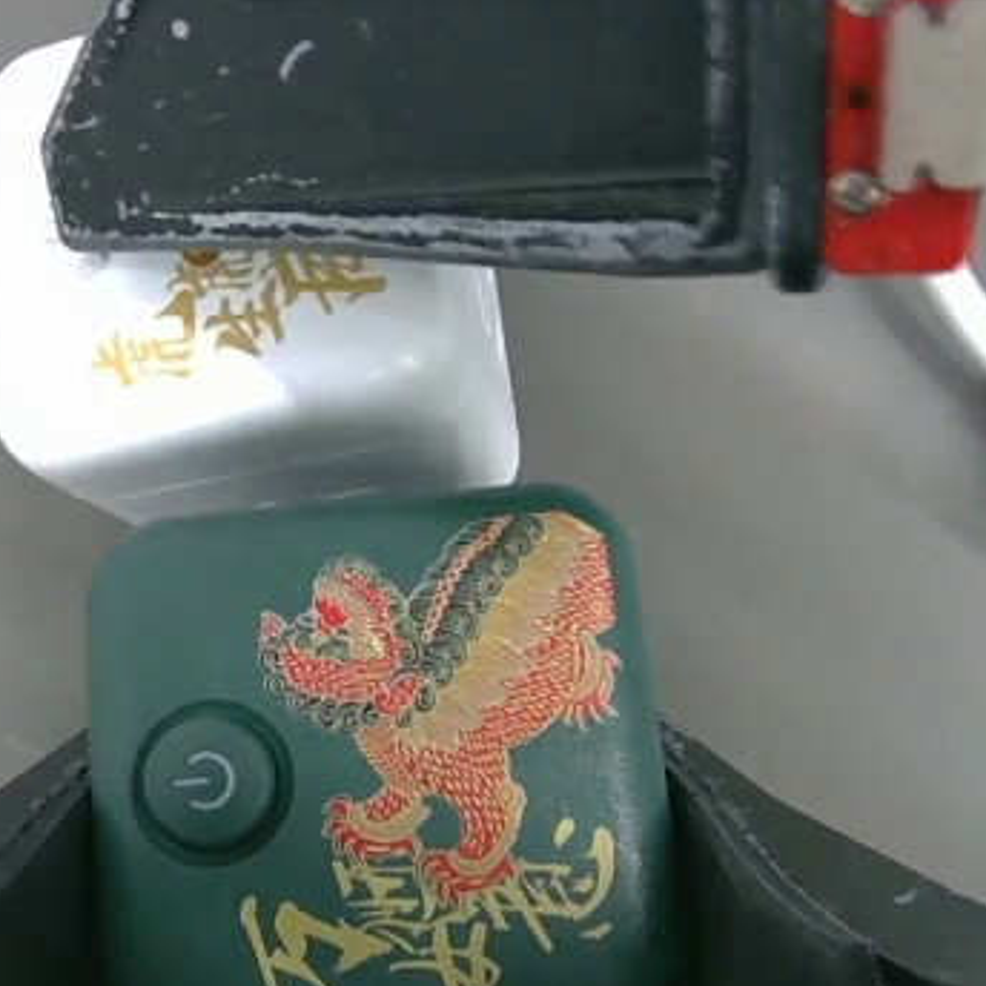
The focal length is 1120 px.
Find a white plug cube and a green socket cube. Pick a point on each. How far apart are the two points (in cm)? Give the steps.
White plug cube: pixel (167, 382), depth ≈ 12.4 cm
Green socket cube: pixel (382, 812), depth ≈ 10.7 cm
Offset across the image ≈ 5.0 cm
Depth offset = 12.4 - 10.7 = 1.7 cm
Distance = √(offset across the image² + depth offset²) = √(5.0² + 1.7²) = 5.3 cm
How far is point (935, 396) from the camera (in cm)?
22.2
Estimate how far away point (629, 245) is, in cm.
8.4
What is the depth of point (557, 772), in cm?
10.8
